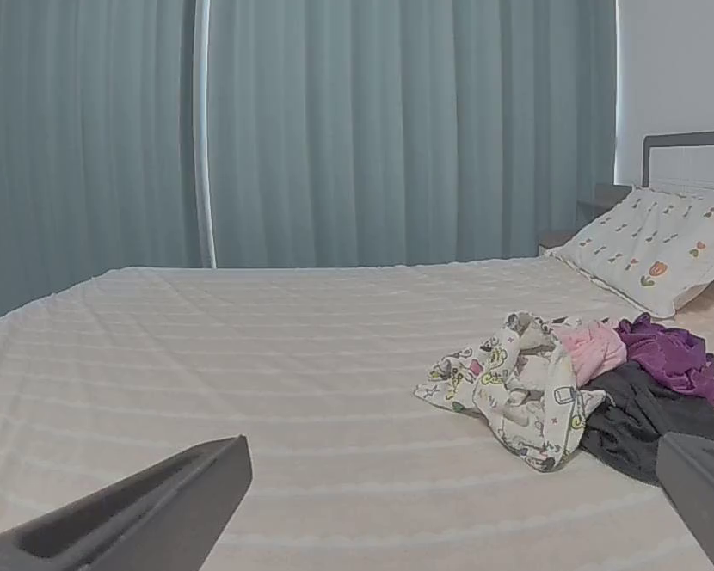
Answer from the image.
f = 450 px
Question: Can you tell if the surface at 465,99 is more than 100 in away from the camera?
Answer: Nope.

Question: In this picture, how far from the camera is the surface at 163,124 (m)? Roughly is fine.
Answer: Around 1.82 m.

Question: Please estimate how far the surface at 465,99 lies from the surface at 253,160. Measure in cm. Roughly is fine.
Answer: Around 93 cm, point to point.

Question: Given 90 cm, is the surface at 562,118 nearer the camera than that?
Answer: Nope.

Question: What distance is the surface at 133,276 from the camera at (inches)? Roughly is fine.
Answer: I'd estimate 61 in.

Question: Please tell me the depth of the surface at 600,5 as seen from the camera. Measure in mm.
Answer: About 1497 mm.

